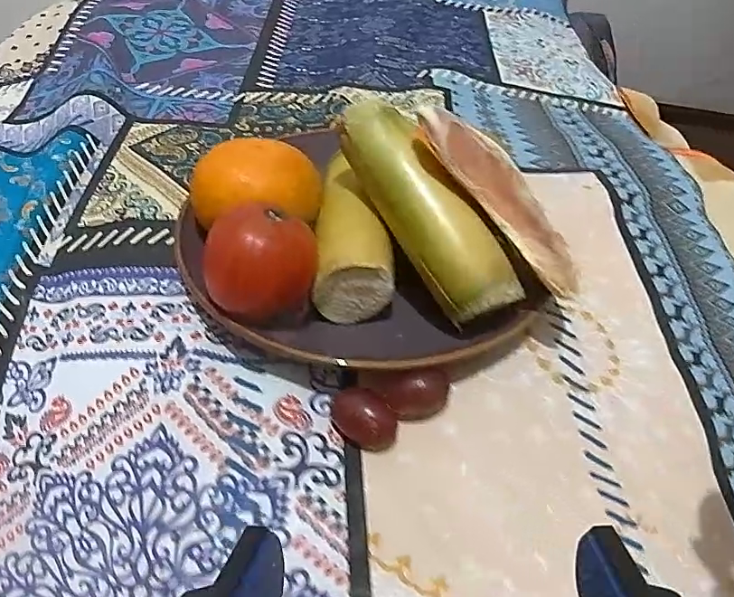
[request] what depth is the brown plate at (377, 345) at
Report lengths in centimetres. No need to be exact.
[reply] roughly 23 centimetres
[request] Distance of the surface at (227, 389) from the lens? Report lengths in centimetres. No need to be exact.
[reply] roughly 22 centimetres
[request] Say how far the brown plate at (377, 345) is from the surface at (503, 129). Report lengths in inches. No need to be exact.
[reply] roughly 10 inches
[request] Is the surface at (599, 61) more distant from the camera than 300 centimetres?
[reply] no
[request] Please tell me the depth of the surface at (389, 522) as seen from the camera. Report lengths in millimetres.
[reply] roughly 185 millimetres
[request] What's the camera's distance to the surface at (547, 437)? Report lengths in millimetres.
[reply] roughly 216 millimetres
